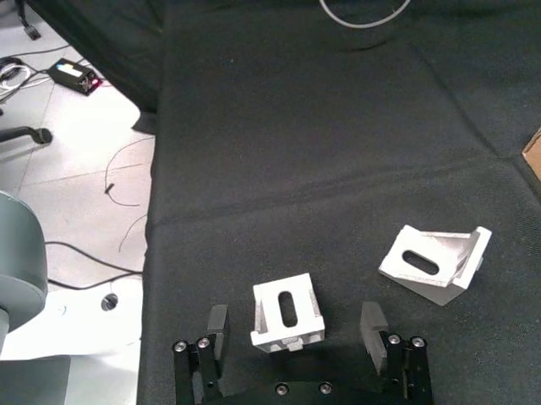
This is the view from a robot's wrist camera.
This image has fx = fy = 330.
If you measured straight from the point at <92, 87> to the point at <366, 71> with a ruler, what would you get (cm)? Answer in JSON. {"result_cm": 140.2}
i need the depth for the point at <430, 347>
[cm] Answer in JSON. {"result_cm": 17.8}
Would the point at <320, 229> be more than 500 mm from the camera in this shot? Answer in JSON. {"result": false}
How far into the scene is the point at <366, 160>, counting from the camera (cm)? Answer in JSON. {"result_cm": 24.3}
